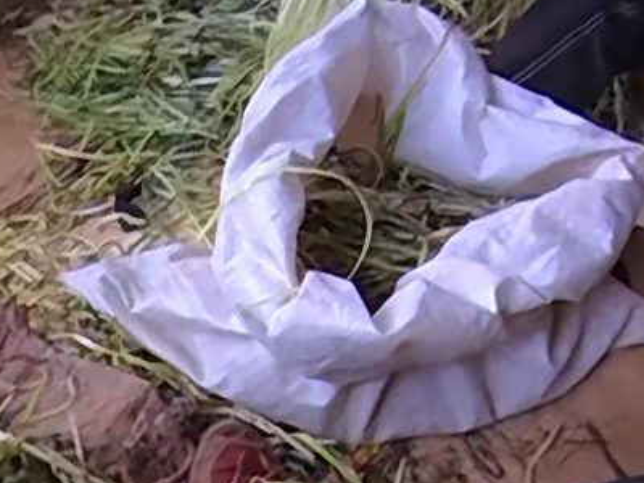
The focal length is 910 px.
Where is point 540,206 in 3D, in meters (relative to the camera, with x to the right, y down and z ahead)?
(0.202, -0.032, 0.862)

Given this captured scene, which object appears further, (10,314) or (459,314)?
(10,314)

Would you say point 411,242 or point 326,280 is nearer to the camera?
point 326,280

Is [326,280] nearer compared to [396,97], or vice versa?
[326,280]

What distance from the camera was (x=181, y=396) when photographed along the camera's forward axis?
913 millimetres

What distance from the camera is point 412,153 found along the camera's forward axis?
3.460ft

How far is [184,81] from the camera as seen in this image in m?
1.314

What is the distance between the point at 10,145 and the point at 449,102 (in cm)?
66.0

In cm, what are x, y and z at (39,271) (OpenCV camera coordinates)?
(-33.6, 3.5, 106.6)

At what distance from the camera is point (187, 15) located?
1502 mm

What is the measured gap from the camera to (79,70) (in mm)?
1406

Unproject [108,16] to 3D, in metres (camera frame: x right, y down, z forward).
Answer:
(-0.370, -0.390, 1.561)

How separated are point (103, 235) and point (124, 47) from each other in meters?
0.403

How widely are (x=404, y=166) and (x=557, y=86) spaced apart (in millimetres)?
195

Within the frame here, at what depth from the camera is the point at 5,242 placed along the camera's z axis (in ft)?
3.734

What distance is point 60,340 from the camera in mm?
951

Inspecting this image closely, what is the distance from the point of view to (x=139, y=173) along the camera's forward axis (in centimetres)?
123.4

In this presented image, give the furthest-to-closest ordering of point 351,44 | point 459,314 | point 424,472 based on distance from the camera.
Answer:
point 351,44, point 424,472, point 459,314

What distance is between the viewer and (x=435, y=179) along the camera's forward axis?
3.491ft

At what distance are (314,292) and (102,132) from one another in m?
0.693

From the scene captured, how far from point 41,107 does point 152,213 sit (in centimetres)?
36.2

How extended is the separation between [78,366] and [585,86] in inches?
24.78

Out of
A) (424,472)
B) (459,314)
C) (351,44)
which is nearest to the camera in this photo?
(459,314)
